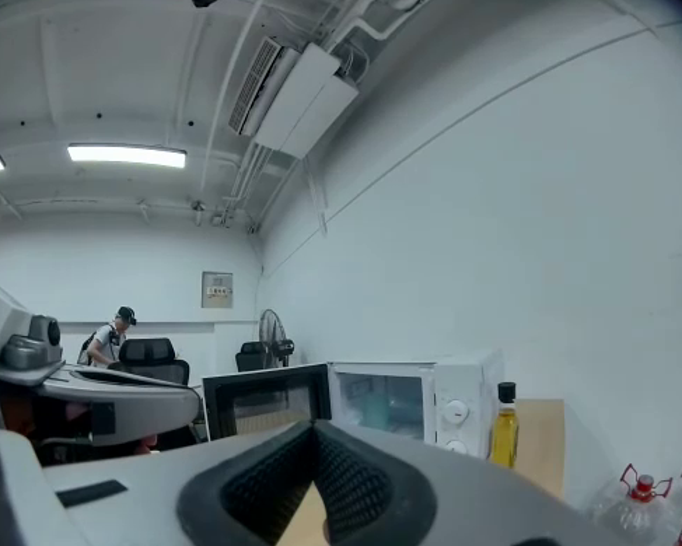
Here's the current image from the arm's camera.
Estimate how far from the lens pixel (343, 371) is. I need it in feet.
1.8 ft

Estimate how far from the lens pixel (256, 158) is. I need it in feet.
6.9 ft

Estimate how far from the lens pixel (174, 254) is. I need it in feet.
7.9 ft

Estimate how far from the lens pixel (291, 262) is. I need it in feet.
7.4 ft

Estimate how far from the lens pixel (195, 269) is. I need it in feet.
8.3 ft

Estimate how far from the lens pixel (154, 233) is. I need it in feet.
7.6 ft

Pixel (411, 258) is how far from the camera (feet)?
3.9 ft

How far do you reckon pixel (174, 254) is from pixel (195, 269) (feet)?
1.2 ft

